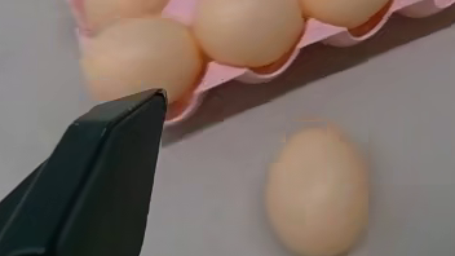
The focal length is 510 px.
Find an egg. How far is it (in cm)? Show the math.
Pixel: (318, 176)
Edges: (265, 193), (369, 193)
Span in pixels = 369 − 265 = 104 px
Actual span ≈ 3.5 cm
Distance from the camera = focal length × actual span ÷ span in pixels = 510 × 3.5 ÷ 104 = 17.2 cm
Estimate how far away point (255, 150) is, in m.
0.211
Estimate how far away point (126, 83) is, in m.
0.193
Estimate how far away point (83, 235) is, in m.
0.065
